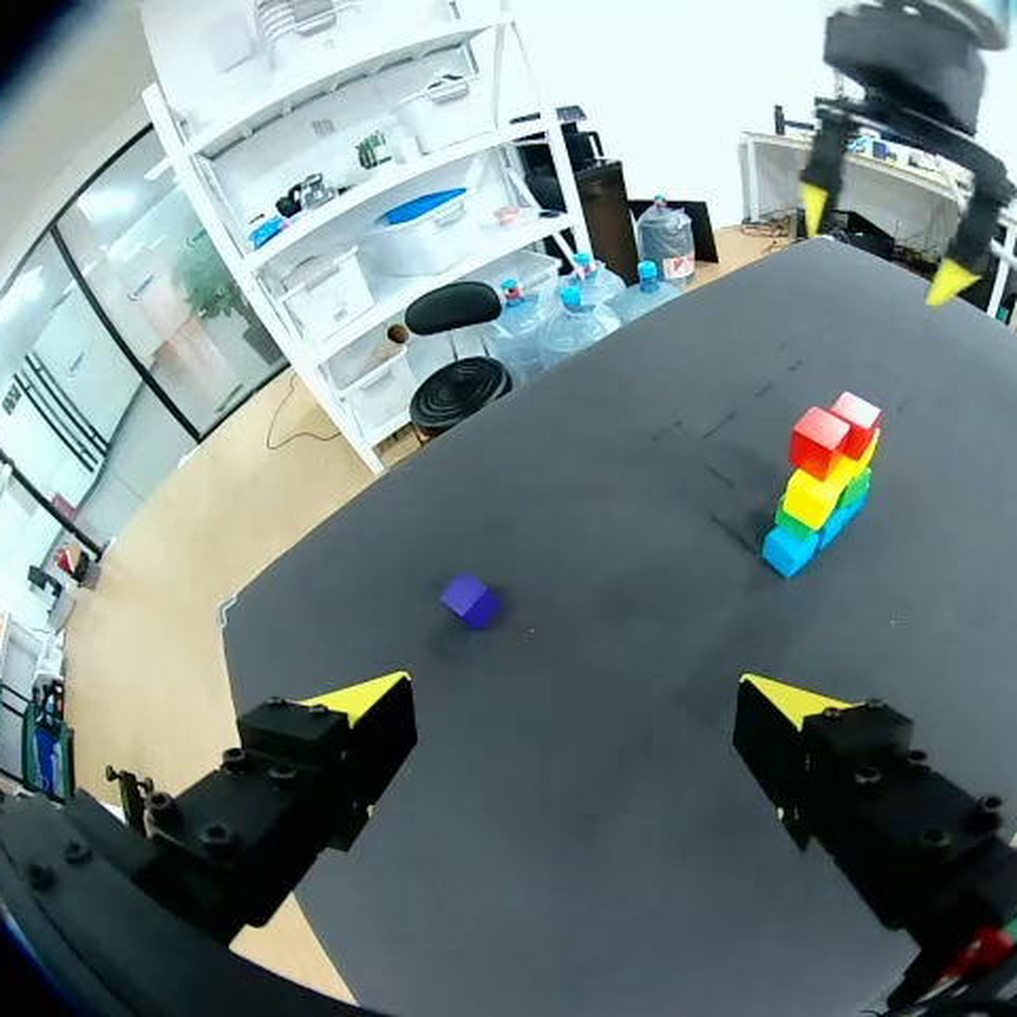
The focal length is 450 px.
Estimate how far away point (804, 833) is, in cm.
6.2
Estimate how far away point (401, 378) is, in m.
1.428
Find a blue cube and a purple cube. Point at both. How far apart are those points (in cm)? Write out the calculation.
Blue cube: pixel (789, 551), depth: about 29.8 cm
Purple cube: pixel (473, 602), depth: about 33.0 cm
Offset in the image plane: about 23.7 cm
Depth offset = 33.0 - 29.8 = 3.2 cm
Distance = sqrt(offset in the image plane^2 + depth offset^2) = sqrt(23.7^2 + 3.2^2) = 23.9 cm
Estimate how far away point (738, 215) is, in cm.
231.8
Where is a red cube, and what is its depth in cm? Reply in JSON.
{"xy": [816, 435], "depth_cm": 24.1}
